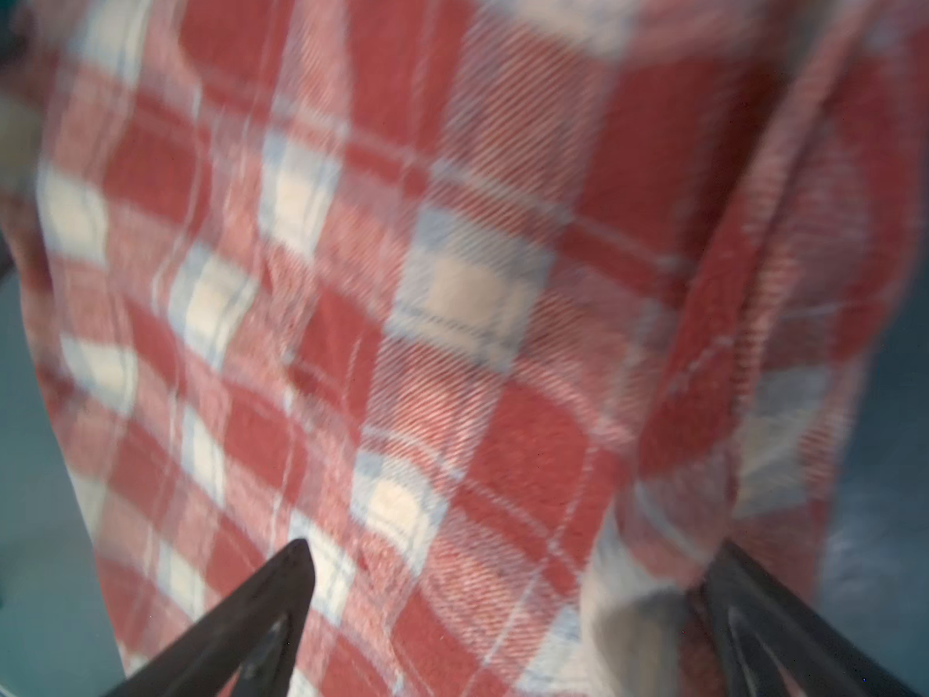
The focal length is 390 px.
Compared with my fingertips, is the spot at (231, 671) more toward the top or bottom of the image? The spot at (231, 671) is nearer the bottom of the image than the fingertips.
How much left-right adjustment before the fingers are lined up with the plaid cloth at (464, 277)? Close to 0.9 cm to the left.
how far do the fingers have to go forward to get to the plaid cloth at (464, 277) 4.5 cm.
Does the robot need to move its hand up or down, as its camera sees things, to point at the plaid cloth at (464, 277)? Up, toward the plaid cloth at (464, 277).
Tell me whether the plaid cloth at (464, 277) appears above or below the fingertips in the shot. In the shot, the plaid cloth at (464, 277) is above the fingertips.
